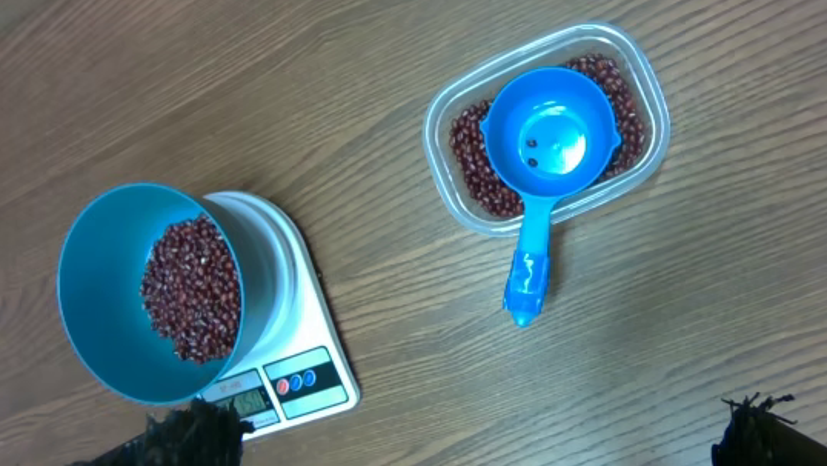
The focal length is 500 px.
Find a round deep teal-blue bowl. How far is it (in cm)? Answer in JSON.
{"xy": [125, 352], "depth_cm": 40.8}
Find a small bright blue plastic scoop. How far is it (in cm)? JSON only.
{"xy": [548, 125], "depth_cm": 37.2}
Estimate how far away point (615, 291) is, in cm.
40.1
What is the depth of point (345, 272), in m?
0.45
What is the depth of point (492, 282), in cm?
42.1
